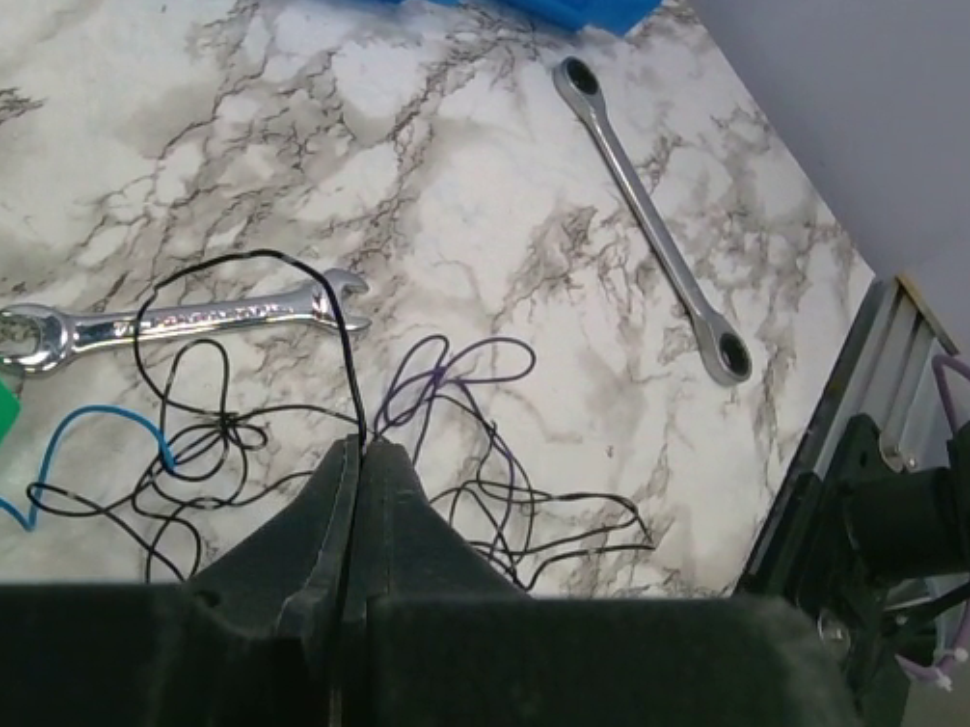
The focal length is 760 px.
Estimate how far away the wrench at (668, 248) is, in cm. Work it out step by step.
Actual size ≈ 23.2 cm
Endpoints: (566, 58), (740, 383)
Size in the image = √((740 − 566)² + (383 − 58)²) = 369 px
Distance = focal length × actual size ÷ size in the image = 760 × 23.2 ÷ 369 = 47.8 cm
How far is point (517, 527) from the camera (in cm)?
33.9
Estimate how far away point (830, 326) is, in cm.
57.7
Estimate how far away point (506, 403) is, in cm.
36.1
